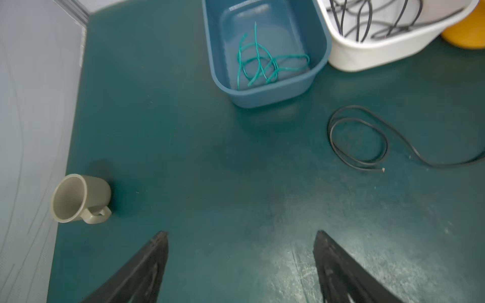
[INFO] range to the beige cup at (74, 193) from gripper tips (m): 0.335
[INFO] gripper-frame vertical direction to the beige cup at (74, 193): down
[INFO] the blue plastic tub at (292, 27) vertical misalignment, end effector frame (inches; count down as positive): -5.1
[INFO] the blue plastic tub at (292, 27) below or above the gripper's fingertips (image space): above
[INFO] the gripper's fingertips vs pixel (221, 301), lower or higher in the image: higher
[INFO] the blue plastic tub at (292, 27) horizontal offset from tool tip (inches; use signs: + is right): +4.0
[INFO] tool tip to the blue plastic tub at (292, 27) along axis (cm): 30.3
